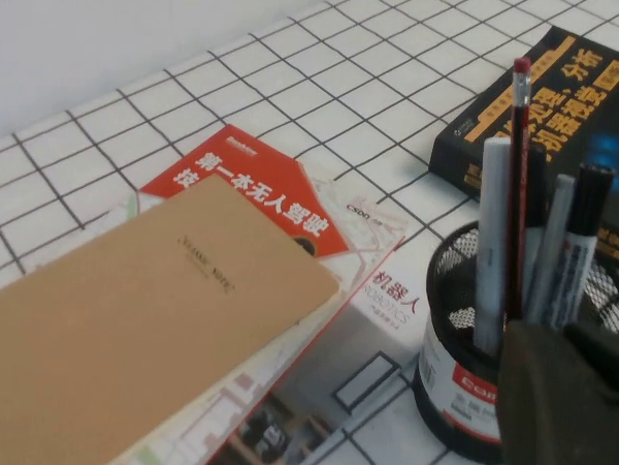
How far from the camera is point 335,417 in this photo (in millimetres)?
363

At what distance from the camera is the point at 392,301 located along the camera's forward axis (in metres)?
0.42

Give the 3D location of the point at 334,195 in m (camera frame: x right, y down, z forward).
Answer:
(0.019, -0.027, 0.463)

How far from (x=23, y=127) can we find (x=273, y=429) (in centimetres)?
36.6

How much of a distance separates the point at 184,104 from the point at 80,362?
286 mm

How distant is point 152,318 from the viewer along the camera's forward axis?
1.266ft

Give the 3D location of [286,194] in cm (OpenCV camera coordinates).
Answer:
(-1.7, -2.8, 46.5)

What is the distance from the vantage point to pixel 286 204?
0.46 meters

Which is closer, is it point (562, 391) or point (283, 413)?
point (562, 391)

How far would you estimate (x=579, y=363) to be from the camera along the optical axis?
0.308 feet

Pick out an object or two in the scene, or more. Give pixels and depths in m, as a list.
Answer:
- pencil [519, 163]: 0.254 m
- holder [461, 376]: 0.299 m

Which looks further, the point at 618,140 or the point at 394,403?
the point at 618,140

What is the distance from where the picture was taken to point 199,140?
54.3 cm

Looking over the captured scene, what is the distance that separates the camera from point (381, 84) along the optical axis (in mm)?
588

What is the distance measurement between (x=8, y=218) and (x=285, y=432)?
28.0 cm

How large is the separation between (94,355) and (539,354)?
0.32m

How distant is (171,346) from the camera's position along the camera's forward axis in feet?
1.22

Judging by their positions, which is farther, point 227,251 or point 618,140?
point 618,140
